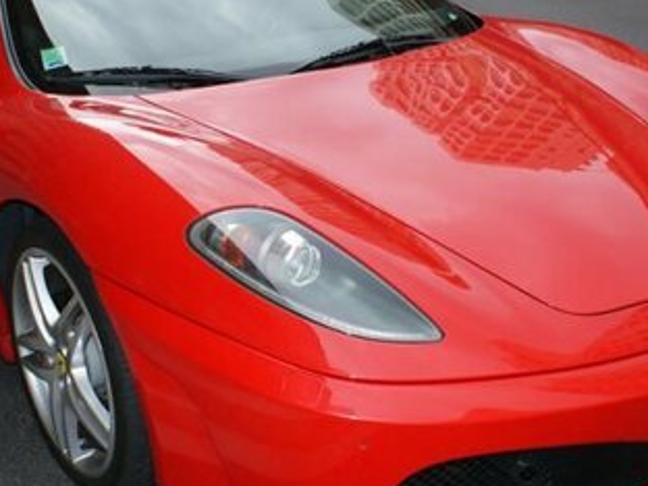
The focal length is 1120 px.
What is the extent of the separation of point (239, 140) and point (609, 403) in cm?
104

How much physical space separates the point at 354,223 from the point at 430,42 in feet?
3.77

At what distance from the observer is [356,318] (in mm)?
2195

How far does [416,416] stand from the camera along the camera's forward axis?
2079 mm

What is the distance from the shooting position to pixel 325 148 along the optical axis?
8.69 feet

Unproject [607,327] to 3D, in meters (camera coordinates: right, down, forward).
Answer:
(0.56, 0.17, 2.26)

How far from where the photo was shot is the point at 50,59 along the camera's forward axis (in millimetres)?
2993

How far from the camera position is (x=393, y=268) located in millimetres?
2289

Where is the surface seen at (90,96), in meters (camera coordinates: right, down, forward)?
(-0.60, -0.38, 2.85)

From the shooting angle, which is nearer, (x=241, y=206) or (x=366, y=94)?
(x=241, y=206)

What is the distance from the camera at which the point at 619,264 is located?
2.40 meters

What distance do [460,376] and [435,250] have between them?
33 centimetres

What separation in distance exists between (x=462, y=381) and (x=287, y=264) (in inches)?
16.8

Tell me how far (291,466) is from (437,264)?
52cm

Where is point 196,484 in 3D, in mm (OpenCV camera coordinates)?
(-266, 502, 2326)

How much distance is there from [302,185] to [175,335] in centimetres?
46

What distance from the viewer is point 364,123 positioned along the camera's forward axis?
279 cm

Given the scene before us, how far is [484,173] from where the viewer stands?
8.56ft

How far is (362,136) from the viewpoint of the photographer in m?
2.72

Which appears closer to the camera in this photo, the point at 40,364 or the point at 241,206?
the point at 241,206

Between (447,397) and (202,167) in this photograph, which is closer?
(447,397)
